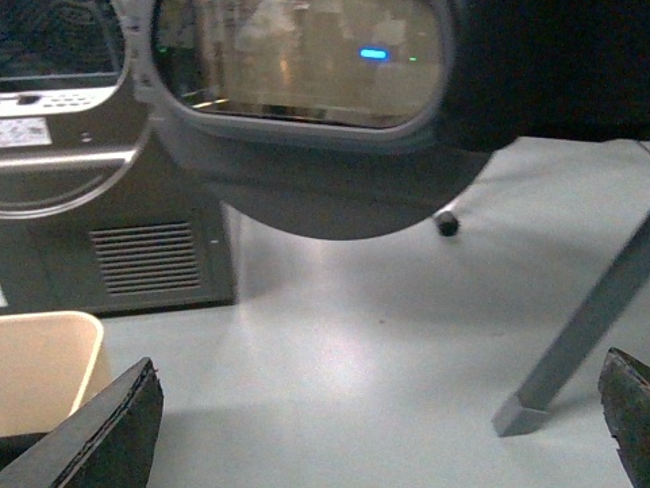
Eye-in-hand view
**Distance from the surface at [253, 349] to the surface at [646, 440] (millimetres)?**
844mm

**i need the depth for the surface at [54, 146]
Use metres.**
0.791m

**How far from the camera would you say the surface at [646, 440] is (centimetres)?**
8.5cm

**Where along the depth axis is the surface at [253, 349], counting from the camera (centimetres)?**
89.9cm

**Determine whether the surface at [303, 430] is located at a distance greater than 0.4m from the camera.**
Yes

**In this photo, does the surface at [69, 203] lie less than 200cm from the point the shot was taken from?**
Yes

